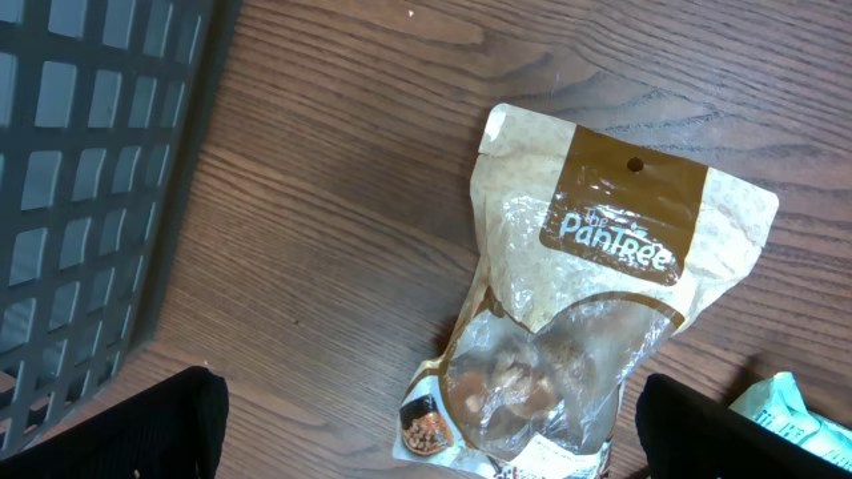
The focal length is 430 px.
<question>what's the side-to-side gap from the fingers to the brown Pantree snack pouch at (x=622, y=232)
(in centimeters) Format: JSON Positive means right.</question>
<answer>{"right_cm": 9.6}</answer>
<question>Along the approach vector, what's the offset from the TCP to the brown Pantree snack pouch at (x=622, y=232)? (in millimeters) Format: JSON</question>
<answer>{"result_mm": 121}</answer>
